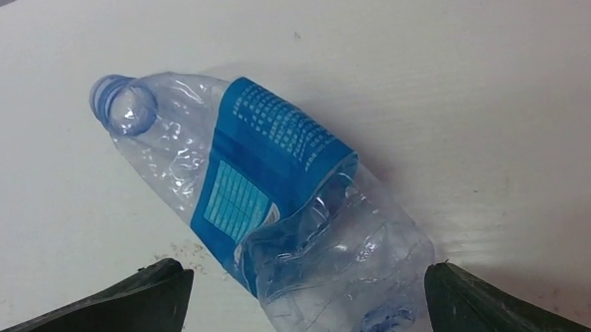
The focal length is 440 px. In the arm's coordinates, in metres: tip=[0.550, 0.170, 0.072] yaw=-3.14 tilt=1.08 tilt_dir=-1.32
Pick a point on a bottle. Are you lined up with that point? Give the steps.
Bottle: pixel (295, 219)
Going straight down, the gripper lands at: (334, 271)
Gap right in the image ≈ -0.014 m
Gap up in the image ≈ 0.021 m
Image right, in the arm's axes = (cos(yaw), sin(yaw)) = (cos(-3.14), sin(-3.14)) = (-1.000, -0.002)
Image up, in the arm's axes = (-sin(yaw), cos(yaw)) = (0.002, -1.000)
Move = gap right × image right + gap up × image up = -0.014 × (-1.000, -0.002) + 0.021 × (0.002, -1.000) = (0.014, -0.021) m
New position = tip + move = (0.550, 0.170) + (0.014, -0.021) = (0.564, 0.149) m
Length of the move = √(0.014² + (-0.021)²) = 0.025 m
Lined up (within 0.02 m)? 0.025 ≥ 0.02, so no
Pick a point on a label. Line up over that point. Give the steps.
Label: pixel (276, 153)
Going straight down, the gripper lands at: (334, 271)
Gap right in the image ≈ -0.020 m
Gap up in the image ≈ 0.047 m
Image right, in the arm's axes = (cos(yaw), sin(yaw)) = (cos(-3.14), sin(-3.14)) = (-1.000, -0.002)
Image up, in the arm's axes = (-sin(yaw), cos(yaw)) = (0.002, -1.000)
Move = gap right × image right + gap up × image up = -0.020 × (-1.000, -0.002) + 0.047 × (0.002, -1.000) = (0.020, -0.047) m
New position = tip + move = (0.550, 0.170) + (0.020, -0.047) = (0.570, 0.123) m
Length of the move = √(0.020² + (-0.047)²) = 0.051 m
Already lined up (within 0.02 m)? 0.051 ≥ 0.02, so no
